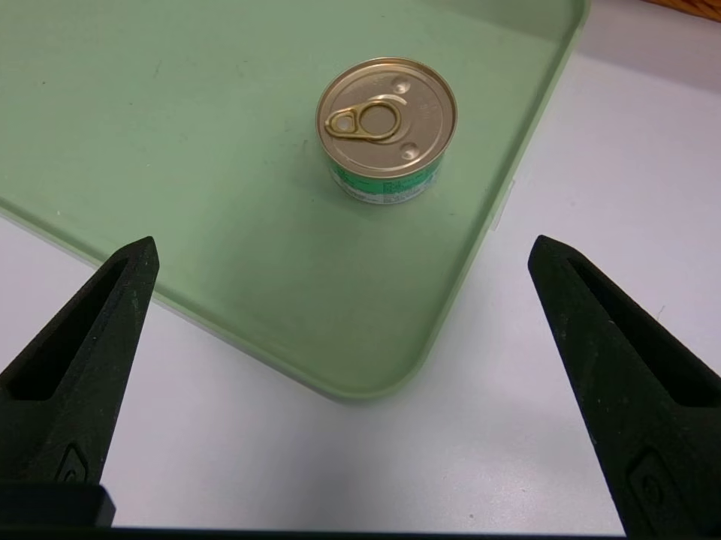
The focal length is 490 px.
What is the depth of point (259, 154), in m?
0.277
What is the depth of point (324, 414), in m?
0.235
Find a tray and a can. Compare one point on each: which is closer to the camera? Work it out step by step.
Tray: at (107, 115), depth ≈ 30.2 cm
Can: at (387, 102), depth ≈ 23.4 cm
Comparison: 23.4 < 30.2
Answer: can
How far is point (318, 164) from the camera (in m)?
0.270
